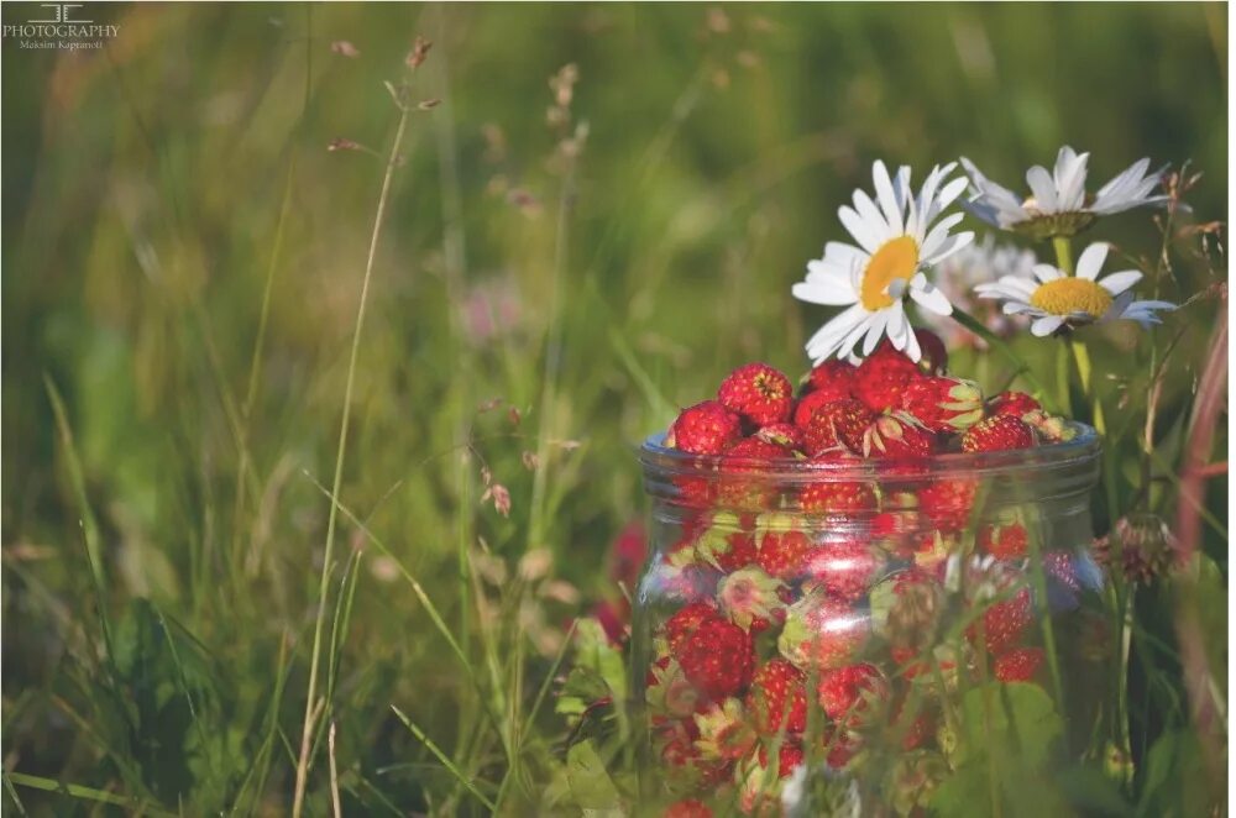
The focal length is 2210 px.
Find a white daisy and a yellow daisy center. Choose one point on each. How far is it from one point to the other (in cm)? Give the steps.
White daisy: pixel (1058, 197), depth ≈ 47.0 cm
Yellow daisy center: pixel (1072, 297), depth ≈ 46.1 cm
Difference in the image plane ≈ 2.2 cm
Depth difference = 47.0 − 46.1 = 0.9 cm
Distance = √(difference in the image plane² + depth difference²) = √(2.2² + 0.9²) = 2.4 cm
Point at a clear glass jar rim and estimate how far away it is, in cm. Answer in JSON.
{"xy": [883, 468], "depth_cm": 41.8}
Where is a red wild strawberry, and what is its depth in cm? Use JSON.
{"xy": [822, 632], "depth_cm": 42.3}
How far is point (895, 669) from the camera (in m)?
0.419
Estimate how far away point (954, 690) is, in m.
0.416
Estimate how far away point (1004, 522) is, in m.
0.428
